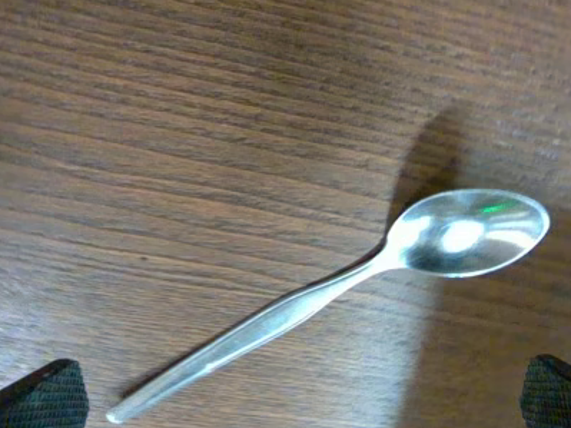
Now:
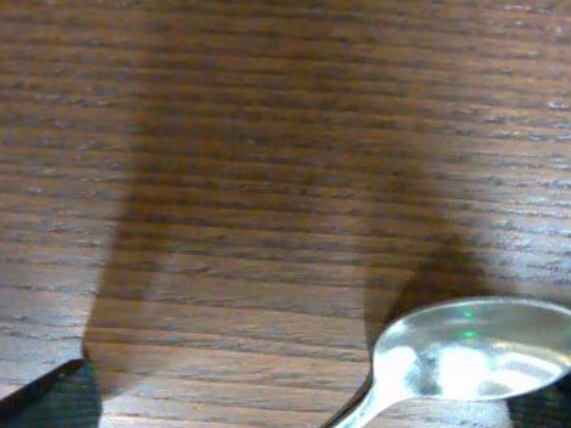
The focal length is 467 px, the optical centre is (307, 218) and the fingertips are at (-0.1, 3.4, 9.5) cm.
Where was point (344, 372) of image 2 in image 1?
[330, 234]
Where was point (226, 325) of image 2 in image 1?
[249, 186]
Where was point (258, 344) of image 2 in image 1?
[271, 204]
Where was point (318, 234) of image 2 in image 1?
[327, 121]
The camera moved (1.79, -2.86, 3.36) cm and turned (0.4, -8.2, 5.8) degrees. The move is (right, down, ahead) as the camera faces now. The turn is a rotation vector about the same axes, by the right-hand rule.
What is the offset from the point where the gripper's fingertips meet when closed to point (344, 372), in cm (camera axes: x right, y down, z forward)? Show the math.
Same point in image 1: (330, 234)
Lens distortion: small
Corrected for the turn = (330, 234) rotated by (-0.4, 8.2, -5.8) degrees = (400, 232)
Disparity in y = 232 - 372 = -140 px
Pixels from centre = 232 - 218 = 14 px
Depth = (focal length · move down - pixels from centre · move ahead) / disparity = (467 · (-2.86) - 14 · 3.36) / (-140) = (-1335.62 - 47.04) / (-140) = -1382.66 / (-140) = 9.9 cm
Right of the camera = (x - centre x) · depth / focal length = (344 - 307) · 9.9 / 467 = 0.8 cm
Down from the camera = (y - centre y) · depth / focal length = (372 - 218) · 9.9 / 467 = 3.3 cm
Offset = (right, down, depth) - fingertips = (0.8, 3.3, 9.9) - (-0.1, 3.4, 9.5) = (0.9, -0.1, 0.4) cm
Would the fingertips close on that exact spot? yes
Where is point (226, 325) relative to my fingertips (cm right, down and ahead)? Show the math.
Same point in image 1: (249, 186)
Lens distortion: small
Corrected for the turn = (249, 186) rotated by (-0.4, 8.2, -5.8) degrees = (313, 192)
Disparity in y = 192 - 325 = -133 px
Pixels from centre = 192 - 218 = -26 px
Depth = (focal length · move down - pixels from centre · move ahead) / disparity = (467 · (-2.86) - (-26) · 3.36) / (-133) = (-1335.62 - (-87.36)) / (-133) = -1248.26 / (-133) = 9.4 cm
Right of the camera = (x - centre x) · depth / focal length = (226 - 307) · 9.4 / 467 = -1.6 cm
Down from the camera = (y - centre y) · depth / focal length = (325 - 218) · 9.4 / 467 = 2.2 cm
Offset = (right, down, depth) - fingertips = (-1.6, 2.2, 9.4) - (-0.1, 3.4, 9.5) = (-1.5, -1.2, -0.1) cm
Would the fingertips close on that exact spot? maybe
